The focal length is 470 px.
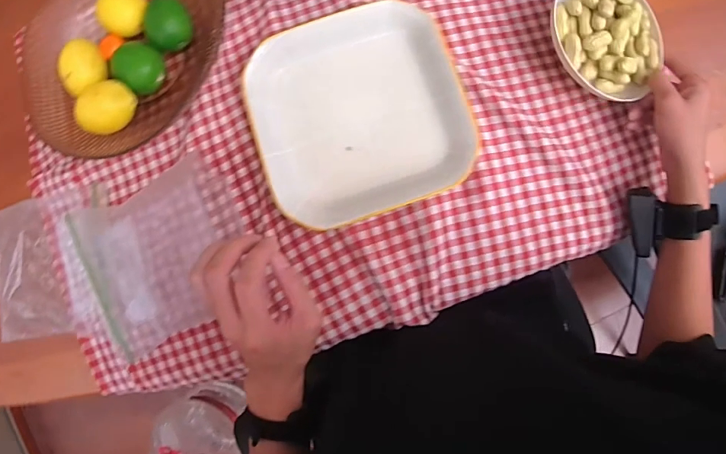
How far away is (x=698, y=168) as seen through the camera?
0.36m

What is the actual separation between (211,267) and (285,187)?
13.3cm

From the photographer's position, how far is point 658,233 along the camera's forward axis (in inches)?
16.11

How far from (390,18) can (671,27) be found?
1.184 ft

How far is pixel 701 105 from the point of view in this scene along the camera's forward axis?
0.36 meters

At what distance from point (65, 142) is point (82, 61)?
10.0 cm

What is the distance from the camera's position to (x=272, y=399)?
1.234ft

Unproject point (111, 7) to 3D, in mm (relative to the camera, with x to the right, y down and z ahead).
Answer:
(-296, -238, 436)

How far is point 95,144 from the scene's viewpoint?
46.7cm

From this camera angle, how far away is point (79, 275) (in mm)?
483

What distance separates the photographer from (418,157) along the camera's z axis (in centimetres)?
45.5

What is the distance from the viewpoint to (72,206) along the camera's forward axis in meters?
0.48

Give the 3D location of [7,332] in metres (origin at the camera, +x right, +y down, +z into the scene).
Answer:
(-0.467, 0.156, 0.474)

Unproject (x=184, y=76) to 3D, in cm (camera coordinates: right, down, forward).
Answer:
(-20.1, -16.1, 47.3)

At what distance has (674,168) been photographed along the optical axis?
384 millimetres

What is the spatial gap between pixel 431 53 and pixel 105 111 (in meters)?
0.34
